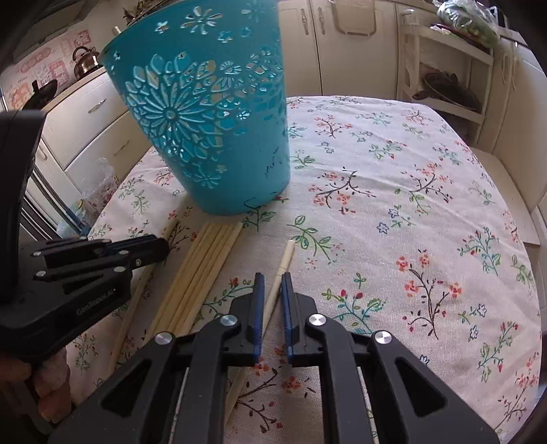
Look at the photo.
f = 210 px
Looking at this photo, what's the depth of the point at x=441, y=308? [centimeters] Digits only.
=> 9.3
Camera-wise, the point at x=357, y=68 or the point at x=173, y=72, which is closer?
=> point at x=173, y=72
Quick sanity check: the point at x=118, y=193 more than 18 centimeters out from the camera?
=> Yes.
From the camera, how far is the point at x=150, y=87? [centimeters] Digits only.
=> 7.7
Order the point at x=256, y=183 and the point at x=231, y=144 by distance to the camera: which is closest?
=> point at x=231, y=144
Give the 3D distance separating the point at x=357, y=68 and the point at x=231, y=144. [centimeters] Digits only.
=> 95.4
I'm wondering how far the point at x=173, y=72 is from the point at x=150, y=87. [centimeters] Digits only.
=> 1.6
